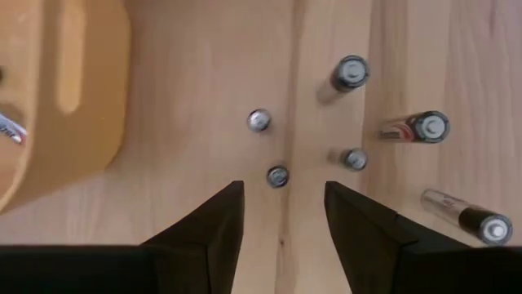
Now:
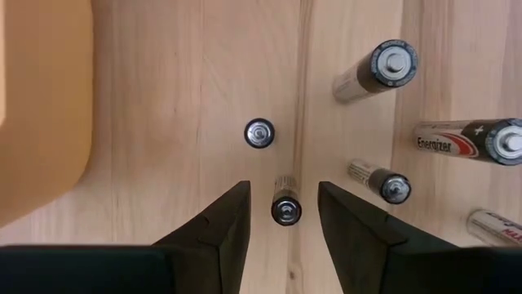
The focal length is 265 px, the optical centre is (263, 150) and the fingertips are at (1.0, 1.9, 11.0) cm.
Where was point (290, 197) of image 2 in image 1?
[281, 166]
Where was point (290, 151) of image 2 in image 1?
[283, 141]
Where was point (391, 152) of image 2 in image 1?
[362, 142]
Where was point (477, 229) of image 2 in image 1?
[427, 204]
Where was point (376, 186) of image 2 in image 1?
[342, 161]
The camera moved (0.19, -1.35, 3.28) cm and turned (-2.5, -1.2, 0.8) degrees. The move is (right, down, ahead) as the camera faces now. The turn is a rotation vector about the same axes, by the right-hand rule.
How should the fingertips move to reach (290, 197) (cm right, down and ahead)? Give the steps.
Same point in image 1: (281, 166)
Lens distortion: small
Corrected for the turn = (281, 166) rotated by (2.5, 1.2, -0.8) degrees = (287, 154)
Disparity in y = 154 - 197 = -43 px
Pixels from centre = 154 - 150 = 4 px
Depth = (focal length × move down - pixels from centre × move ahead) / disparity = (265 × (-1.35) - 4 × 3.28) / (-43) = (-357.75 - 13.12) / (-43) = -370.87 / (-43) = 8.6 cm
Right of the camera = (x - centre x) × depth / focal length = (290 - 263) × 8.6 / 265 = 0.9 cm
Down from the camera = (y - centre y) × depth / focal length = (197 - 150) × 8.6 / 265 = 1.5 cm
Offset = (right, down, depth) - fingertips = (0.9, 1.5, 8.6) - (1.0, 1.9, 11.0) = (-0.1, -0.4, -2.4) cm
Between the fingers? maybe
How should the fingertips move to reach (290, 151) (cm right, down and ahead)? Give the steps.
Same point in image 1: (283, 141)
Lens distortion: small
Corrected for the turn = (283, 141) rotated by (2.5, 1.2, -0.8) degrees = (288, 129)
Disparity in y = 129 - 151 = -22 px
Pixels from centre = 129 - 150 = -21 px
Depth = (focal length × move down - pixels from centre × move ahead) / disparity = (265 × (-1.35) - (-21) × 3.28) / (-22) = (-357.75 - (-68.88)) / (-22) = -288.87 / (-22) = 13.1 cm
Right of the camera = (x - centre x) × depth / focal length = (290 - 263) × 13.1 / 265 = 1.3 cm
Down from the camera = (y - centre y) × depth / focal length = (151 - 150) × 13.1 / 265 = 0.0 cm
Offset = (right, down, depth) - fingertips = (1.3, 0.0, 13.1) - (1.0, 1.9, 11.0) = (0.3, -1.9, 2.1) cm
Between the fingers? no
